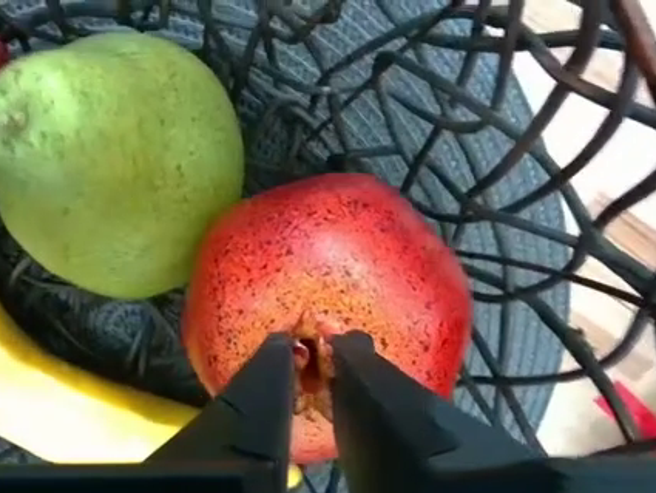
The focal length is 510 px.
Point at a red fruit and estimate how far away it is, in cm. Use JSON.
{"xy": [328, 294], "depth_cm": 10.7}
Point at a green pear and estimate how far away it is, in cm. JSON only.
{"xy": [111, 163], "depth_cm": 11.5}
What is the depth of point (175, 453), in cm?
6.0
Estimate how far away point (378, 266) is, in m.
0.11
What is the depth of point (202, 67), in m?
0.14
